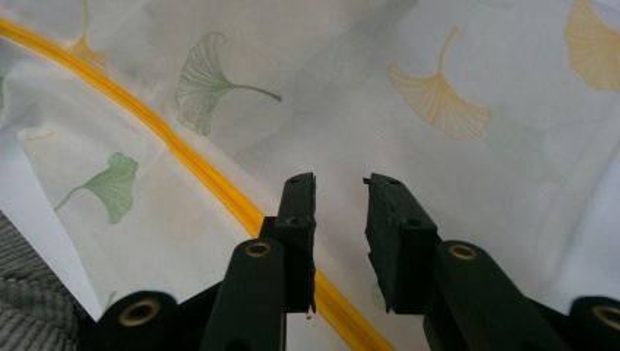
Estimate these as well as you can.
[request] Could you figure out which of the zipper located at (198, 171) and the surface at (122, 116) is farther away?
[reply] The surface at (122, 116)
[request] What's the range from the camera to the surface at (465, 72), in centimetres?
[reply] About 20.2 cm
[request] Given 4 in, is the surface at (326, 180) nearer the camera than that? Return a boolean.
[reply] False
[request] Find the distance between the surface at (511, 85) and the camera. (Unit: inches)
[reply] About 7.5 in
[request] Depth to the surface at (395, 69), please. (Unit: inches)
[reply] About 8.3 in
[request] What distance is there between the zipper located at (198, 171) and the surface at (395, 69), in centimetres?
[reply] About 14.6 cm
